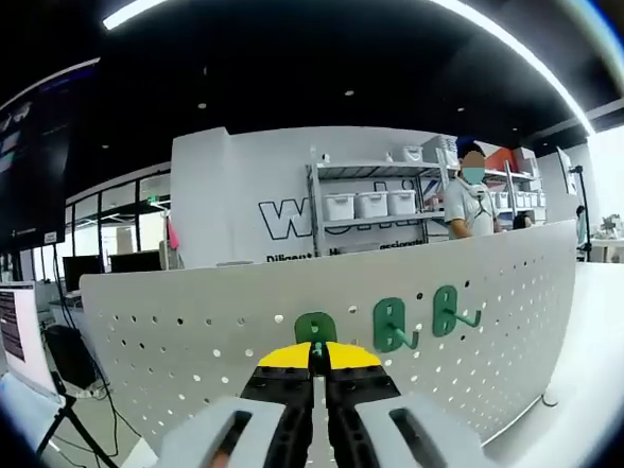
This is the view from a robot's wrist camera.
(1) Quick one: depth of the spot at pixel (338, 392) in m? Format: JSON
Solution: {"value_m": 0.06}
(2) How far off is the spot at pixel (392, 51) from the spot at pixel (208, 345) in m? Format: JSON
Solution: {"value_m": 2.49}
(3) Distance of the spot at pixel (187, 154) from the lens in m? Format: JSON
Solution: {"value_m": 2.39}
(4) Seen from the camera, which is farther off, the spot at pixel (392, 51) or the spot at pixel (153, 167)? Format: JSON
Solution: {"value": "spot at pixel (153, 167)"}
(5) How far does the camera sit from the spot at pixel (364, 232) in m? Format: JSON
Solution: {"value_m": 2.77}
